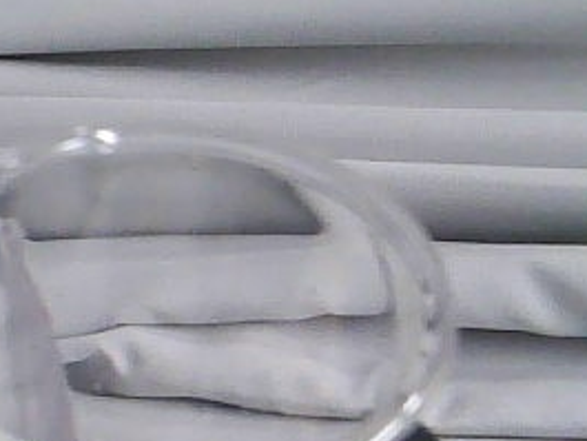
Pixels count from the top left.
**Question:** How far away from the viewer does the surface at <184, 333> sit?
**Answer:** 0.55 meters

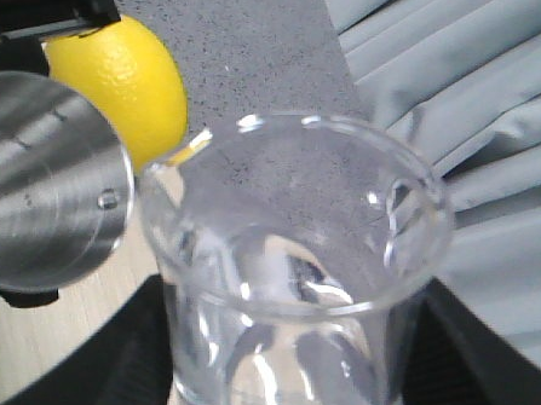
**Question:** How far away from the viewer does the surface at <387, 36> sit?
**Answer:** 0.58 meters

